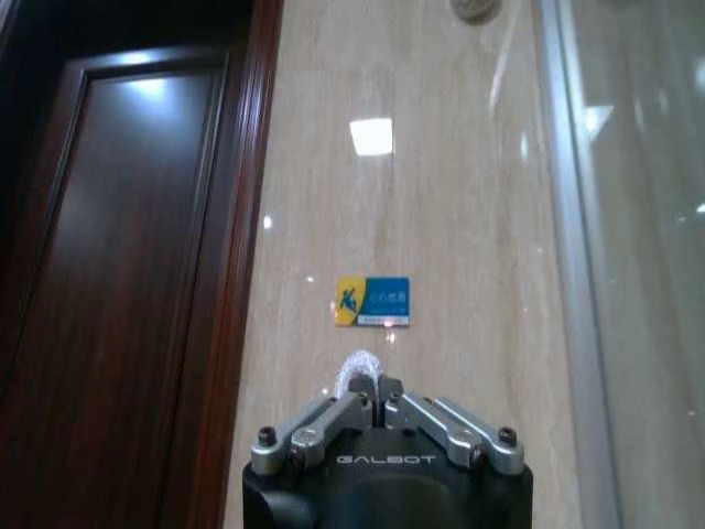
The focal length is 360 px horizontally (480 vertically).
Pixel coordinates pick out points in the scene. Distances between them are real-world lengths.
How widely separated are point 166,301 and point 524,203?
2.359 ft

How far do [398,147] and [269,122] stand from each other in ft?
0.842

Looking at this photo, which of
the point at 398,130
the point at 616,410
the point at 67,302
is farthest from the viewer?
the point at 67,302

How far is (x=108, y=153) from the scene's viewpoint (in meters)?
0.902

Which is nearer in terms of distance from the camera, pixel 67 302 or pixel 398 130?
pixel 398 130

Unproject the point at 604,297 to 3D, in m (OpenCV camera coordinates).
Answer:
(0.338, 0.028, 0.490)

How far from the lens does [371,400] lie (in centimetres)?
17.5

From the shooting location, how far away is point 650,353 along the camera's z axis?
1.484 feet

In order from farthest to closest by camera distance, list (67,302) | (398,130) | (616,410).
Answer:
(67,302), (398,130), (616,410)

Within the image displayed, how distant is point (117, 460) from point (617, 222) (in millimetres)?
934

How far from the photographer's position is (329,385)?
0.574m

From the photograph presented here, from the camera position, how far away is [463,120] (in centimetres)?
63.0

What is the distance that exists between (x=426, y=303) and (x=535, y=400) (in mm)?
187

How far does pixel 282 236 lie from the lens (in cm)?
65.8

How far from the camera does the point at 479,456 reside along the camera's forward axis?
128 millimetres

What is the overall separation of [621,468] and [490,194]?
13.18 inches

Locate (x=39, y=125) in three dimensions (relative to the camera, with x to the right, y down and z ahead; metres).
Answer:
(-0.856, -0.291, 0.960)

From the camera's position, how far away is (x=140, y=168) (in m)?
0.869

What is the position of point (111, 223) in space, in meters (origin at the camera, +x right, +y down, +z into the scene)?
(-0.590, -0.084, 0.857)

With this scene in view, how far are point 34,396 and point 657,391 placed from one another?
3.709 feet

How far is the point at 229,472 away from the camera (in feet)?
1.811

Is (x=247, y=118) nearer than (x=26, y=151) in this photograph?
Yes

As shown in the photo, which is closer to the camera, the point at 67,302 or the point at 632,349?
the point at 632,349
